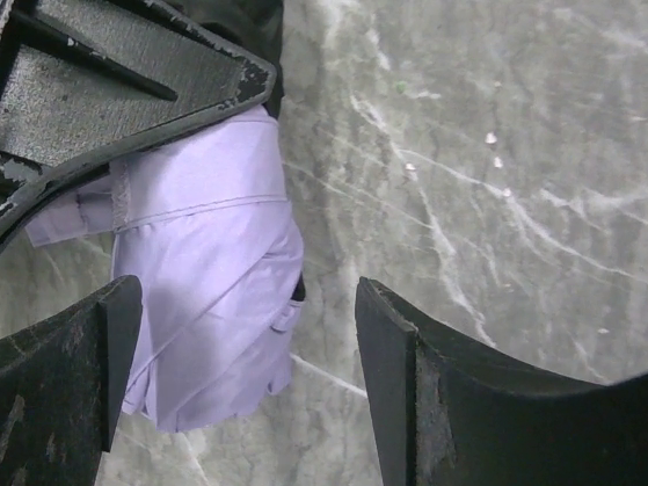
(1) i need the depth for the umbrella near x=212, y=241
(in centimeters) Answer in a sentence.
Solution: In this image, the depth of the umbrella near x=212, y=241 is roughly 15.8 centimeters.
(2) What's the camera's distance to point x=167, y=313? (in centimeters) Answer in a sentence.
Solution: In camera coordinates, point x=167, y=313 has a depth of 15.7 centimeters.
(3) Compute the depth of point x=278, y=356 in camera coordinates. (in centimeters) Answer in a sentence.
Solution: The depth of point x=278, y=356 is 17.7 centimeters.
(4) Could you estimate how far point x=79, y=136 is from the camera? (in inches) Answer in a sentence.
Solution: In this image, the depth of point x=79, y=136 is roughly 5.3 inches.
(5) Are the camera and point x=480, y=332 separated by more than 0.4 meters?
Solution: no
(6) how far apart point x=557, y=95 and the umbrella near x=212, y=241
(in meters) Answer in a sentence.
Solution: The real-world distance between point x=557, y=95 and the umbrella near x=212, y=241 is approximately 0.158 meters.
